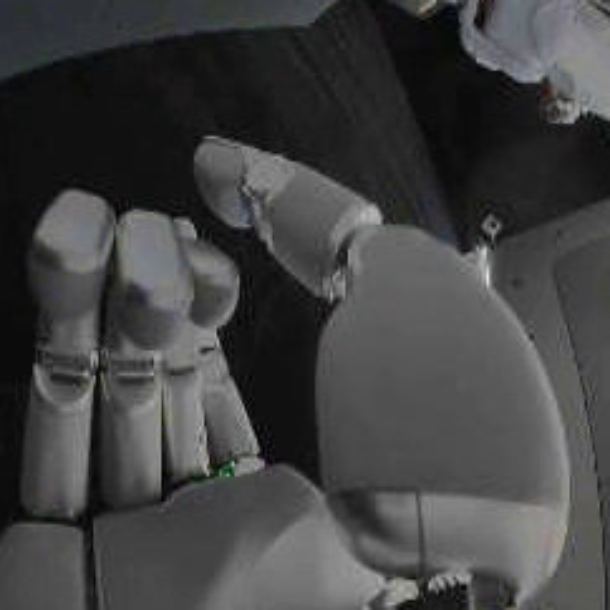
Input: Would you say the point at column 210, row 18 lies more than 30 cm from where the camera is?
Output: yes
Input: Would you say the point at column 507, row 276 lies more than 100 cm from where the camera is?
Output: yes
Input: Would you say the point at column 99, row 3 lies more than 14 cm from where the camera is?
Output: yes
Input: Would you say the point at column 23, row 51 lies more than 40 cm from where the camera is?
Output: no
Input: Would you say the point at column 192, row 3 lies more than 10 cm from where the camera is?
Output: yes
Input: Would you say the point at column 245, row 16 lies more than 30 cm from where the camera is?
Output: yes
